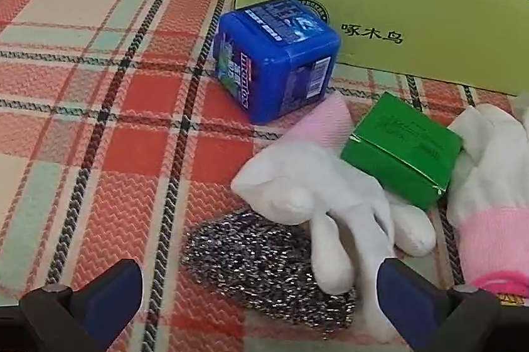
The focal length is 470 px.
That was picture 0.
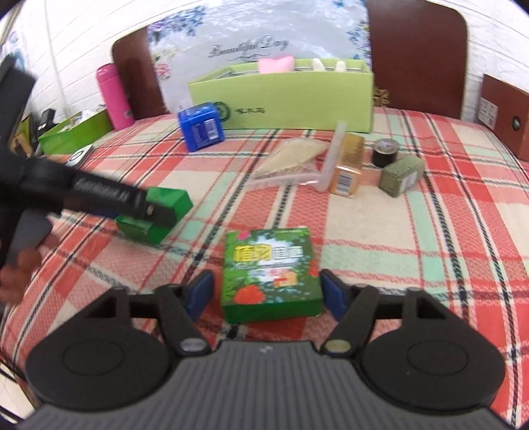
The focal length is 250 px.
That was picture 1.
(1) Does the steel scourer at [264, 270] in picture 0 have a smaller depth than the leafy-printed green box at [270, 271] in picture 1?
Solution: No.
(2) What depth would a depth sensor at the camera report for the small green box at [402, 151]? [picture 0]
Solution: ~25.0 centimetres.
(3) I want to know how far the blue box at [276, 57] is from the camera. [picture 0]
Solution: ~25.2 centimetres.
